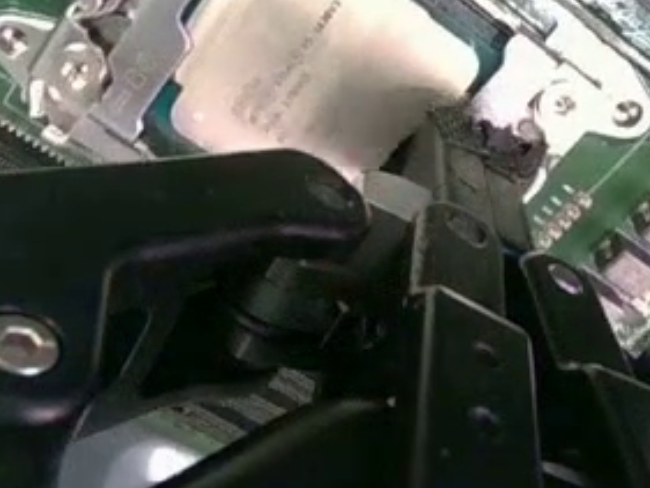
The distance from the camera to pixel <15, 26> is 162 millimeters.
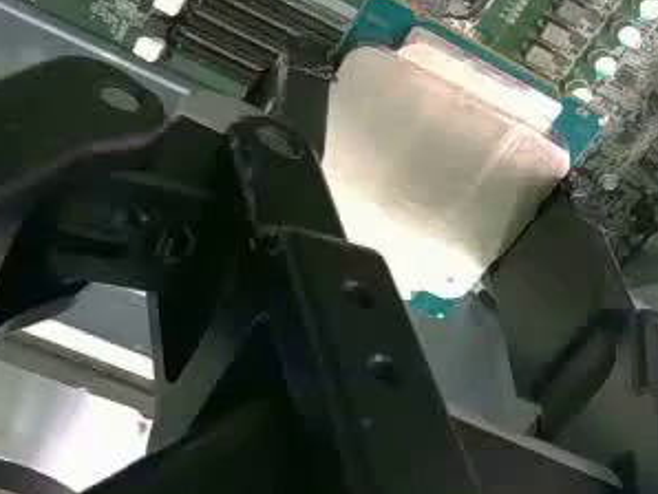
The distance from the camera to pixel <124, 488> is 67 millimeters.
